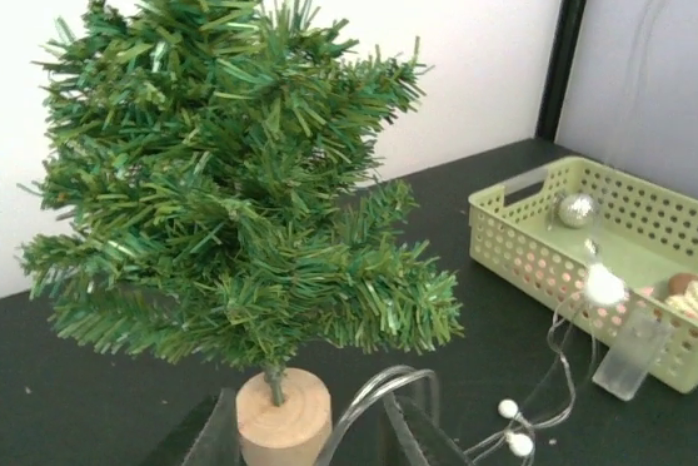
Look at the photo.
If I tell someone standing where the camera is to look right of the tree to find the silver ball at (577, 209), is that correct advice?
yes
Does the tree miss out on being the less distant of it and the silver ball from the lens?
no
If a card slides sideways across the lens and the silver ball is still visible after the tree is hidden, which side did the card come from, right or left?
left
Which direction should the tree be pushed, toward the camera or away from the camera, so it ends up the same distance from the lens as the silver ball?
away from the camera
